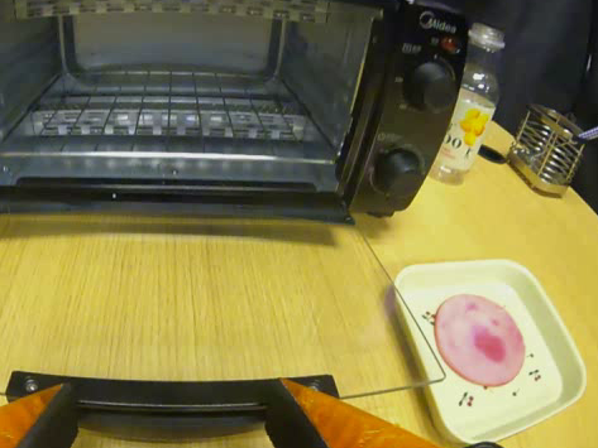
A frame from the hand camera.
- pixel 431,110 distance from viewpoint: 240 millimetres.
- pixel 100,360 camera depth: 177 millimetres.
- the food at 481,338 distance from lens: 246 millimetres.
- distance from camera to pixel 39,107: 272 millimetres.
- pixel 334,250 distance from the food at 481,338: 128 millimetres.
- depth of pixel 334,250: 288 millimetres.
- range pixel 271,428 to pixel 431,110: 218 millimetres.
